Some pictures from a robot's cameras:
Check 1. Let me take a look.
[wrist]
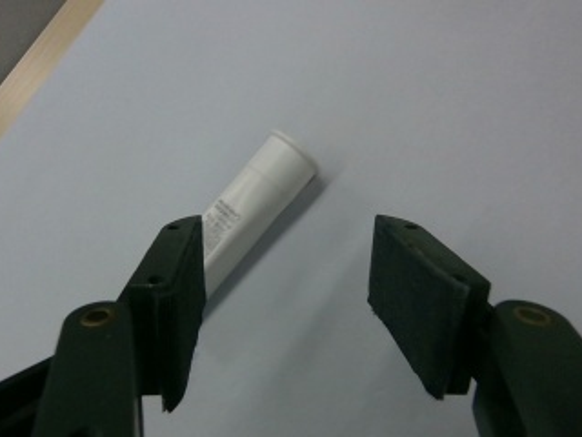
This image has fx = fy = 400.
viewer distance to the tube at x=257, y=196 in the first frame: 15.4 cm
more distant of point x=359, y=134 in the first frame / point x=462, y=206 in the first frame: Point x=359, y=134 in the first frame
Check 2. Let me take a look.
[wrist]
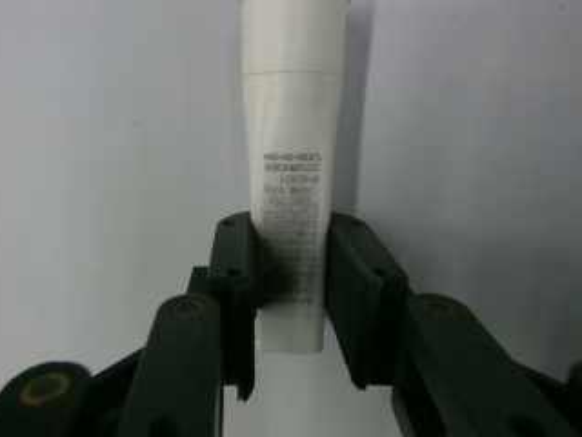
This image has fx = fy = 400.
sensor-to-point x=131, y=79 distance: 12.8 cm
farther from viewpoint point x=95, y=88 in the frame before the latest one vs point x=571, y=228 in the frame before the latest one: Point x=95, y=88 in the frame before the latest one
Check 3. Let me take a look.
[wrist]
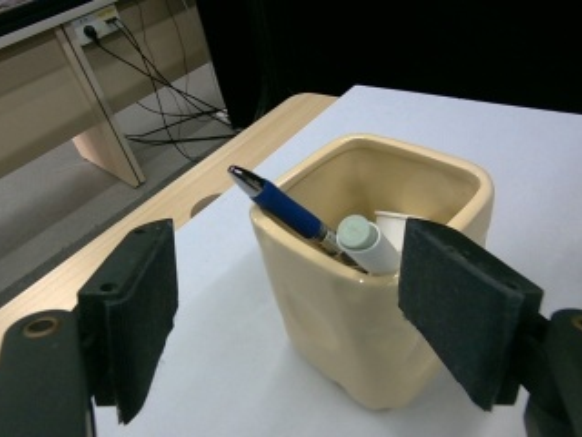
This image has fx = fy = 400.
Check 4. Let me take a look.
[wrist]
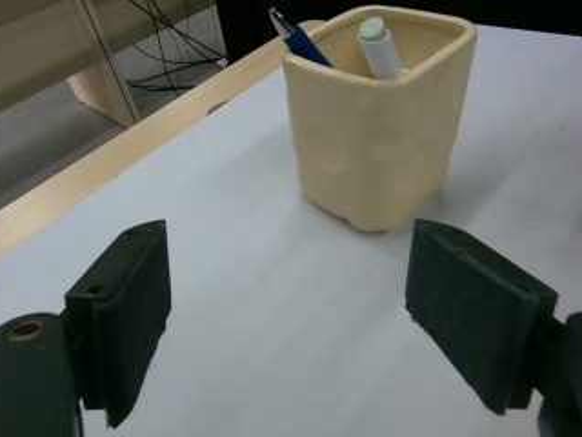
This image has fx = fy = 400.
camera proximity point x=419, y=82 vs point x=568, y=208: Point x=419, y=82
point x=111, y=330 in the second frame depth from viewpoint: 15.5 cm
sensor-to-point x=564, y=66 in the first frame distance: 15.7 cm
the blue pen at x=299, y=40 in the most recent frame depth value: 21.8 cm
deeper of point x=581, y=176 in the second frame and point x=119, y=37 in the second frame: Point x=119, y=37 in the second frame
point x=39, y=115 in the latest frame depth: 191.5 cm
